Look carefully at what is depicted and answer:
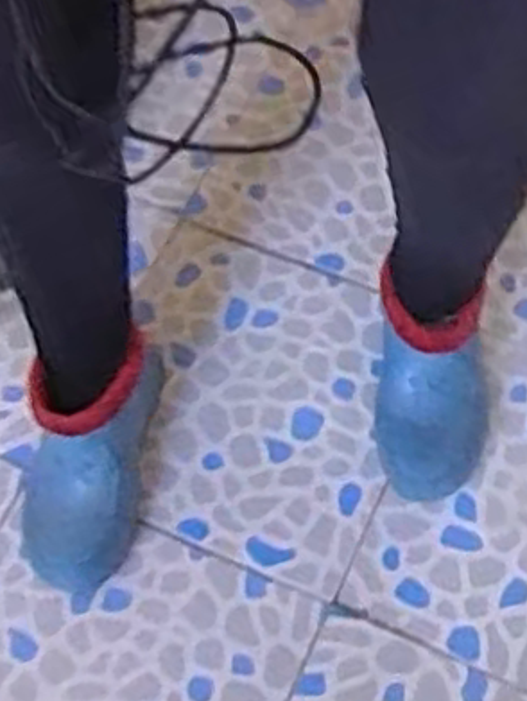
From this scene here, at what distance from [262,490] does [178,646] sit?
151mm

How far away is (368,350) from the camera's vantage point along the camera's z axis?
1027mm

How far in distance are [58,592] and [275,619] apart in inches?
7.27

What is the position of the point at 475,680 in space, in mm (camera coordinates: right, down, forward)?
(172, 267, 891)

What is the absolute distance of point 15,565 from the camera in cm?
95.7

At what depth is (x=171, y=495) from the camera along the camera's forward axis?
3.190 feet

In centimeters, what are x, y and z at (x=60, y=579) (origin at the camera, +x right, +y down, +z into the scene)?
(-17.2, 19.5, 94.8)

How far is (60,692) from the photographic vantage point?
907 mm

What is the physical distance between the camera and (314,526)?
3.143 ft

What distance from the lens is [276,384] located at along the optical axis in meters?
1.018

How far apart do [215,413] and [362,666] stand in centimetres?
25.5

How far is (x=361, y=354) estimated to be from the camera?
1027mm

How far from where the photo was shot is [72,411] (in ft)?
2.894

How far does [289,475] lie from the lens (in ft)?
3.214

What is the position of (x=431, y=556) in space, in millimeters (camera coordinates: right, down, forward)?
(143, 175, 938)
